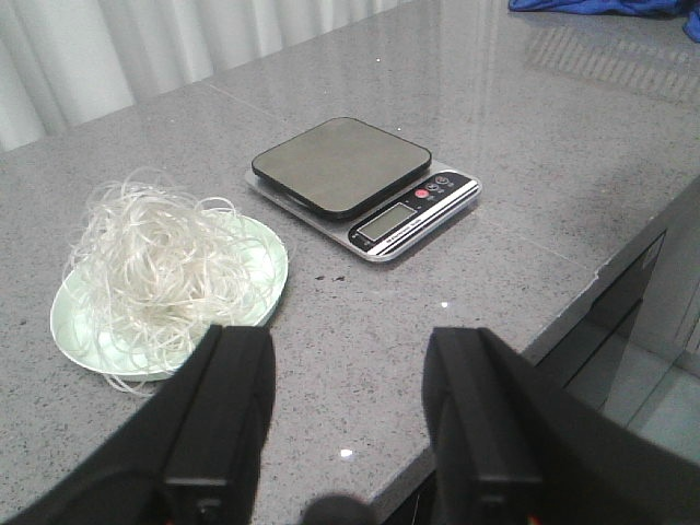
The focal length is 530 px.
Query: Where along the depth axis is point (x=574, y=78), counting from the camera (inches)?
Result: 27.8 inches
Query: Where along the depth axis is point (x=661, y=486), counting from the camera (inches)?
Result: 2.5 inches
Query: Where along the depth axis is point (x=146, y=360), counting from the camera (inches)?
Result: 14.8 inches
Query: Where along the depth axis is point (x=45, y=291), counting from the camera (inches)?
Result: 18.3 inches
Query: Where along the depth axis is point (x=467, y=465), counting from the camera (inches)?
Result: 3.2 inches
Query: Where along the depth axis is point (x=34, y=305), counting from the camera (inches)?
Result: 17.8 inches
